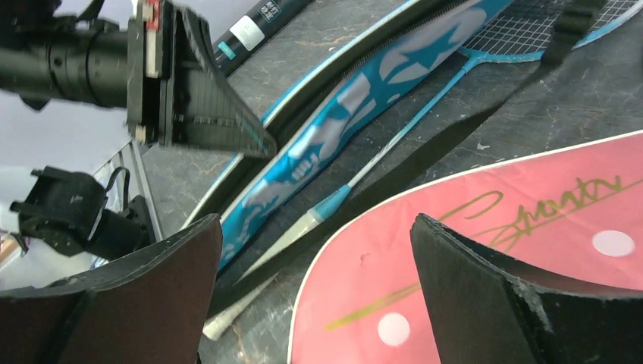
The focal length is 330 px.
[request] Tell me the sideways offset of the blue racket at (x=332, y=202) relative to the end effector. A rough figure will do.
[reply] Just about 14mm right.
